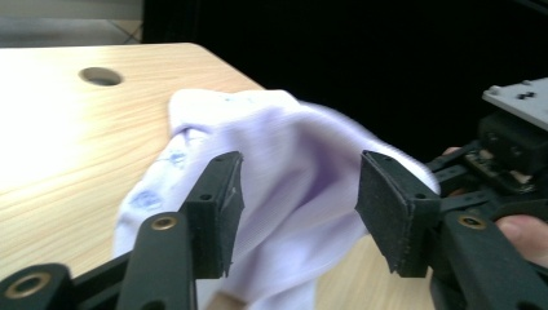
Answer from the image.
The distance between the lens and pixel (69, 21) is 66.4 in.
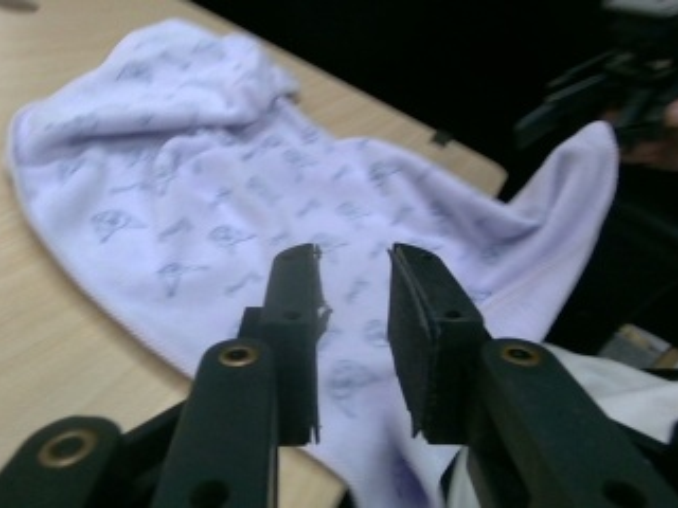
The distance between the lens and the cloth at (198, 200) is 12.3 in.
